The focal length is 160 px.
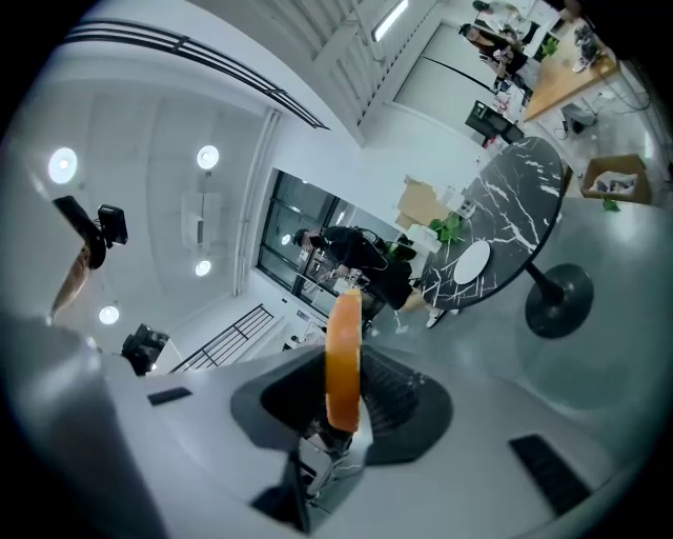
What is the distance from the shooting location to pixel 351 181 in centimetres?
329.3

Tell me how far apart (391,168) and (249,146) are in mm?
3806

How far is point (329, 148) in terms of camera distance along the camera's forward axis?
10.436 ft

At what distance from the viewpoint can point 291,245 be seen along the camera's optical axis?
191.87 inches

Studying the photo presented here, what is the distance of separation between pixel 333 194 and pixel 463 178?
280.6cm

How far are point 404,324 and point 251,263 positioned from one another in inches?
206.48

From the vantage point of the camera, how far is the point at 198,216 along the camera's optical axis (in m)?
2.98

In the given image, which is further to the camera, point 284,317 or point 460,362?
point 284,317

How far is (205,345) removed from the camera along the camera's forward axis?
11.913 ft

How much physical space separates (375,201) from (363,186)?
43.1 cm

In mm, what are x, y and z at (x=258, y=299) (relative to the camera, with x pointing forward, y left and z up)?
(5762, 3254, -1255)

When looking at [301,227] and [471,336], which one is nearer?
[471,336]

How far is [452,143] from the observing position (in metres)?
2.26

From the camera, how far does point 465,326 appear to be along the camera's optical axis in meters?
1.13

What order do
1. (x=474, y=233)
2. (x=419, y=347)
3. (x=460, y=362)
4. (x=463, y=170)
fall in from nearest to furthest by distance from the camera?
(x=474, y=233) → (x=460, y=362) → (x=419, y=347) → (x=463, y=170)

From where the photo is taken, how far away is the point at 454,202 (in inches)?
22.73

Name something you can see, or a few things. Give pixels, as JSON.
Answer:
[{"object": "slice", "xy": [344, 358]}]

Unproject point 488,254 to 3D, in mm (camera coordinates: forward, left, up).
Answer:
(349, -413, 37)
